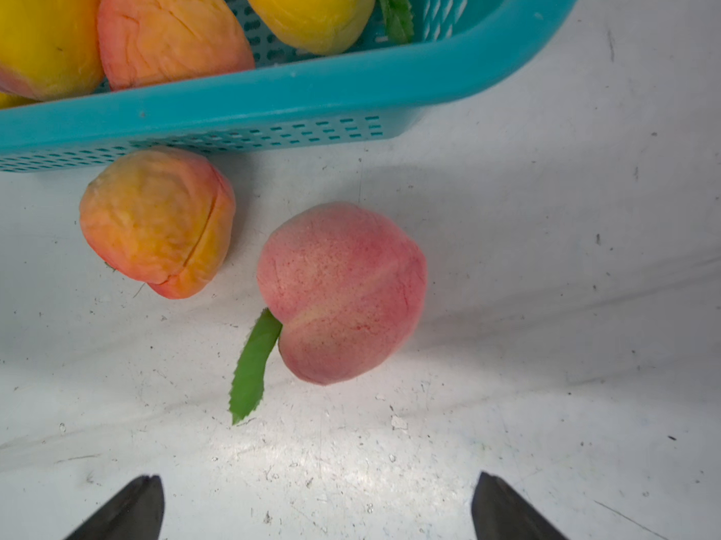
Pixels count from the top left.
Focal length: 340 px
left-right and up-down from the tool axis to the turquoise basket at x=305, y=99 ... Left 0.2 inches, up 3.6 inches.
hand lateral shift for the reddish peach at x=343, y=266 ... Right 0.3 inches.
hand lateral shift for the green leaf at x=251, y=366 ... Left 1.1 inches.
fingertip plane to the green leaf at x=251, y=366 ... 1.8 inches.
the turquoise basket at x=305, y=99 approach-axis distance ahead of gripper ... 1.6 inches.
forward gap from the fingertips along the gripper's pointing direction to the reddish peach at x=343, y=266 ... 2.3 inches.
